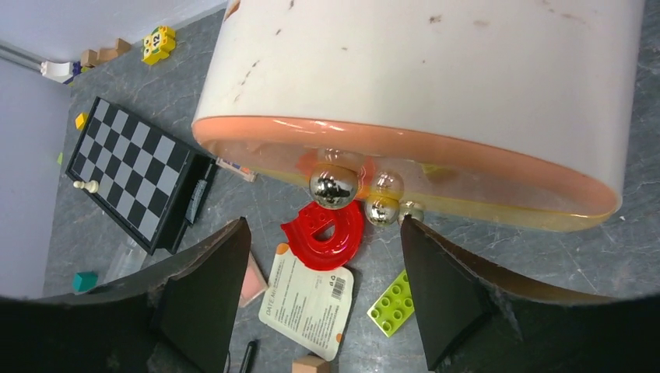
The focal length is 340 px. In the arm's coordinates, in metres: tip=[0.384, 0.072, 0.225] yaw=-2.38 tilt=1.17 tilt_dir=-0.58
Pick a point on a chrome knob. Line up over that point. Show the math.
Chrome knob: pixel (333, 187)
Going straight down, the gripper lands at: (427, 246)
Offset right in the image ≈ 0.005 m (measured in the arm's xy plane; from this camera angle, the point appears left of the landing spot)
Offset up in the image ≈ 0.016 m
Image right, in the arm's axes = (cos(yaw), sin(yaw)) = (cos(-2.38), sin(-2.38)) = (-0.724, -0.690)
Image up, in the arm's axes = (-sin(yaw), cos(yaw)) = (0.690, -0.724)
Move = offset right × image right + offset up × image up = 0.005 × (-0.724, -0.690) + 0.016 × (0.690, -0.724) = (0.007, -0.015) m
Goal = tip + move = (0.384, 0.072) + (0.007, -0.015) = (0.391, 0.057) m
Length of the move = √(0.007² + (-0.015)²) = 0.017 m
Lined up to begin with (within 0.02 m)? 0.017 < 0.02, so yes
